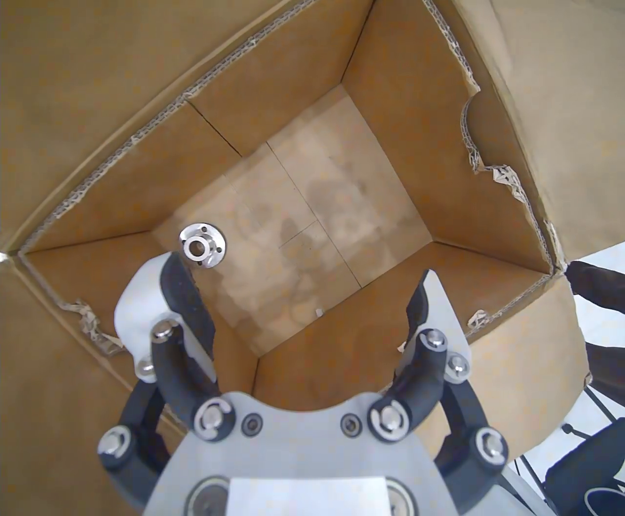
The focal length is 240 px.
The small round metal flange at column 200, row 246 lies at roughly 29.1cm from the camera.
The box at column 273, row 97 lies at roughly 19.0cm from the camera.
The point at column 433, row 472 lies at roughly 5.4cm from the camera.
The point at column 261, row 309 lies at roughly 31.8cm from the camera.
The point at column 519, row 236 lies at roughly 17.1cm from the camera.
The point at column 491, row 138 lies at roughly 14.7cm from the camera.
